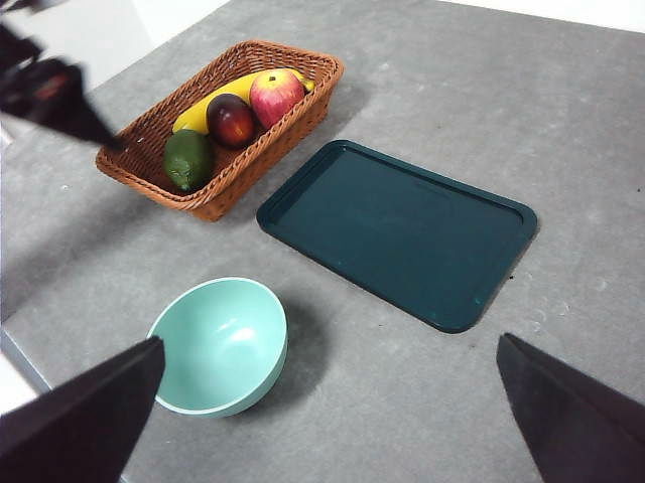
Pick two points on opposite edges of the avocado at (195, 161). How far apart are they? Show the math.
Physical span ≈ 5.4 cm
Edge pixels: (164, 158), (213, 163)
Span in pixels = √((213 - 164)² + (163 - 158)²) = 49 px
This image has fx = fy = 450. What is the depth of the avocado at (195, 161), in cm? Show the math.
Depth = focal length × physical span / span in pixels = 450 × 5.4 / 49 = 49.6 cm
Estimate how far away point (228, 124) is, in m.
0.548
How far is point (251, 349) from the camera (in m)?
0.412
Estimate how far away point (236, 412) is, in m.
0.348
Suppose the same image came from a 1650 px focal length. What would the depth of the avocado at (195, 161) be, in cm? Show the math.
Depth = focal length × physical span / span in pixels = 1650 × 5.4 / 49 = 181.8 cm
